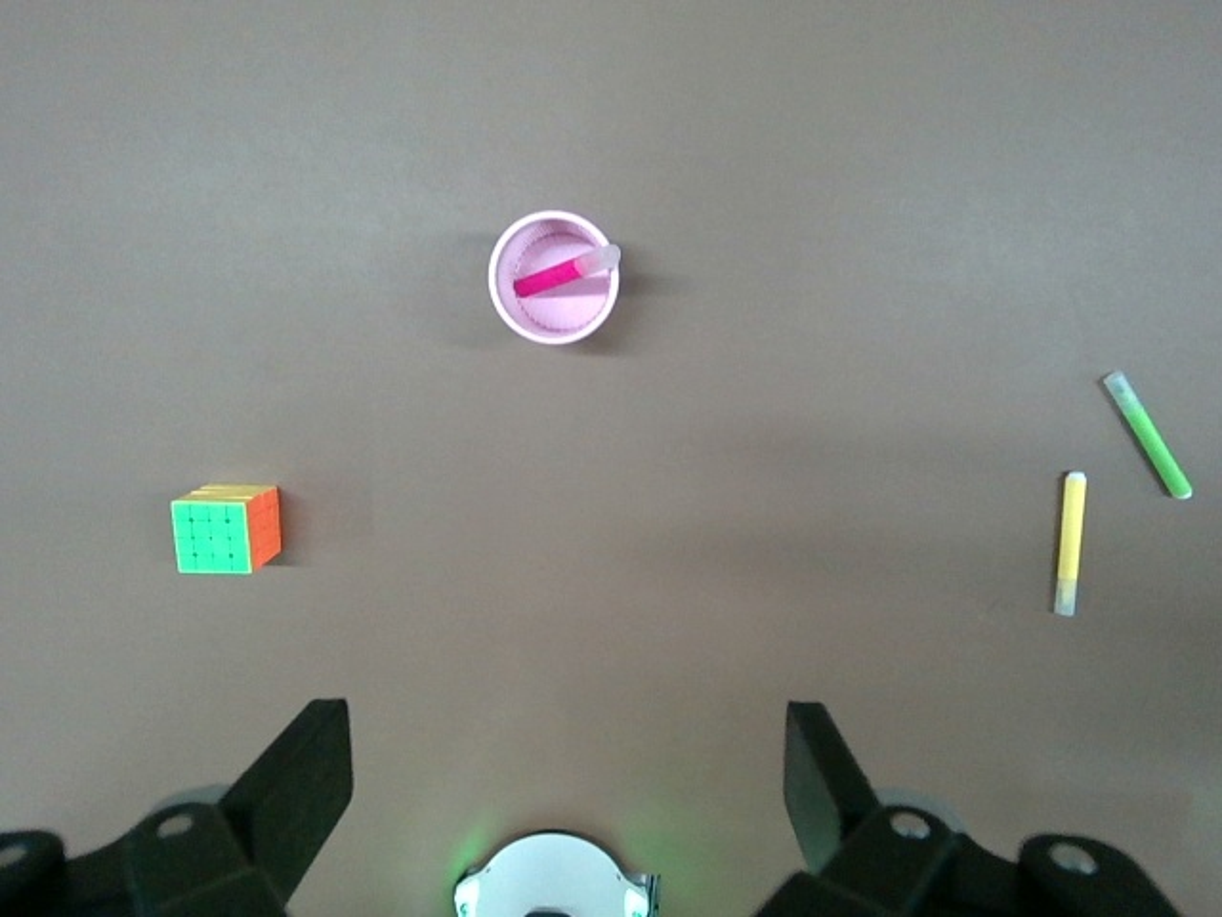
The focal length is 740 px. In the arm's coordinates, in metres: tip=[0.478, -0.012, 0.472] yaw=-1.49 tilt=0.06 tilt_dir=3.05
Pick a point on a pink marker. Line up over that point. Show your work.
Pink marker: at (604, 258)
Where the gripper would land: (610, 459)
Error right in the picture: about 0.000 m
Error up in the picture: about 0.154 m
Picture right, in the arm's axes = (cos(yaw), sin(yaw)) = (cos(-1.49), sin(-1.49)) = (0.081, -0.997)
Picture up, in the arm's axes = (-sin(yaw), cos(yaw)) = (0.997, 0.081)
Move = error right * picture right + error up * picture up = 0.000 * (0.081, -0.997) + 0.154 * (0.997, 0.081) = (0.154, 0.012) m
New position = tip + move = (0.478, -0.012) + (0.154, 0.012) = (0.632, 0.000) m
Length of the move = sqrt(0.154^2 + 0.012^2) = 0.154 m
Already lined up (within 0.02 m)? 0.154 >= 0.02, so no
